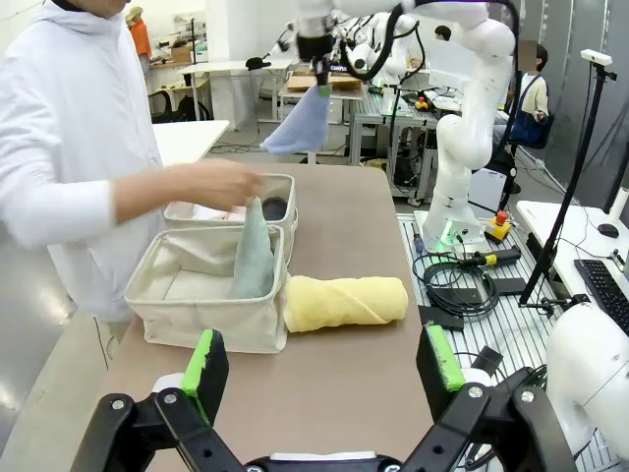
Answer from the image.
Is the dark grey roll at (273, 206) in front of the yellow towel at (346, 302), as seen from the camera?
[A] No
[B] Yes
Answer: [A]
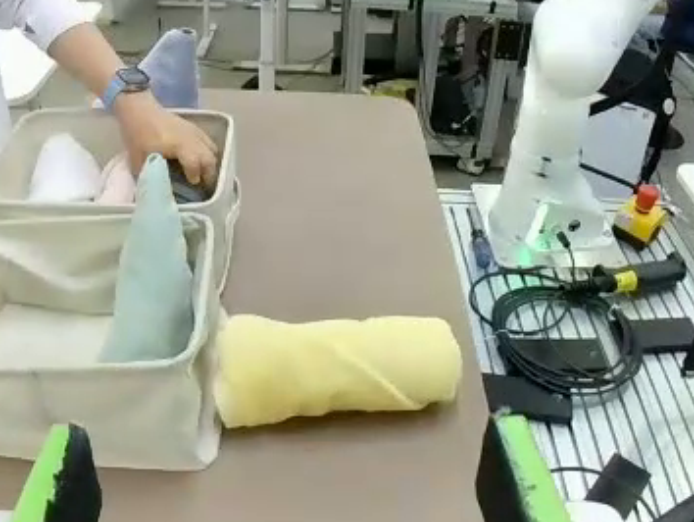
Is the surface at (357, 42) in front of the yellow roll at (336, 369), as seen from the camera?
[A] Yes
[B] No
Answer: [B]
